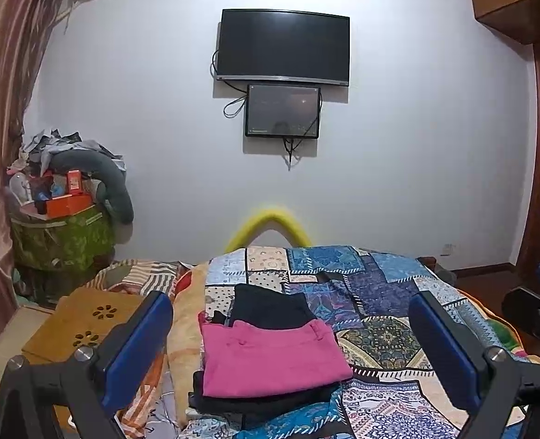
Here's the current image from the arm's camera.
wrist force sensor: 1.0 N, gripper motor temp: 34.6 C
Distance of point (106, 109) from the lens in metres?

~1.48 meters.

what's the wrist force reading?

1.0 N

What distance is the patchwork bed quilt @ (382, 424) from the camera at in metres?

~0.31 meters.

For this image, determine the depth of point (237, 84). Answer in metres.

~1.48 meters.

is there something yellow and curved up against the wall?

Yes, a yellow arch-shaped object is against the wall behind the bed.

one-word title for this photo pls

Bedroom

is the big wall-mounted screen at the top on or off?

It looks off, since the screen is dark.

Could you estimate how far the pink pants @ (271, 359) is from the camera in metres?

~0.47 meters.

